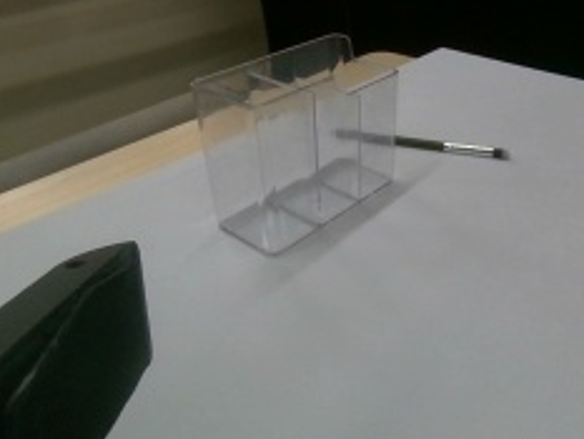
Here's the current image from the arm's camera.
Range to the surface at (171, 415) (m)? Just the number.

0.250

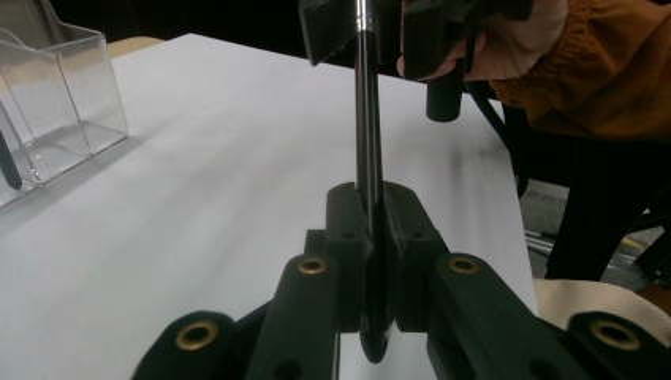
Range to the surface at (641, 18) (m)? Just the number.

0.234

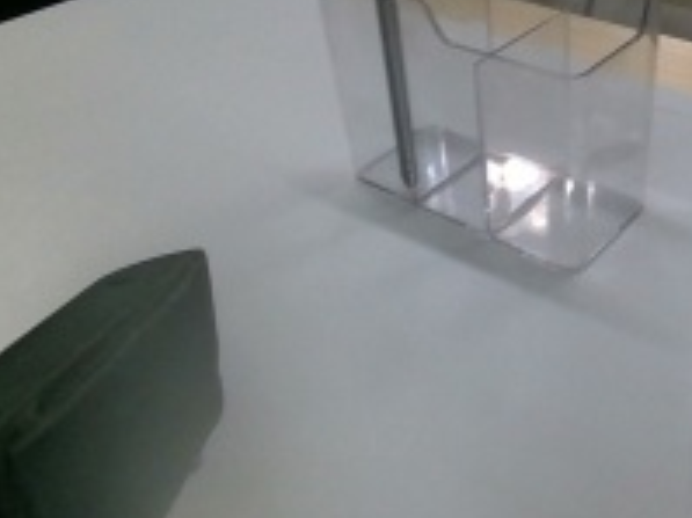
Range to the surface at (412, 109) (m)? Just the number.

0.299

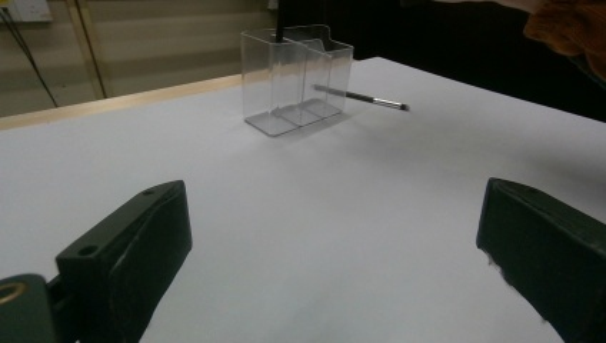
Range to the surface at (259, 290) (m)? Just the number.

0.187

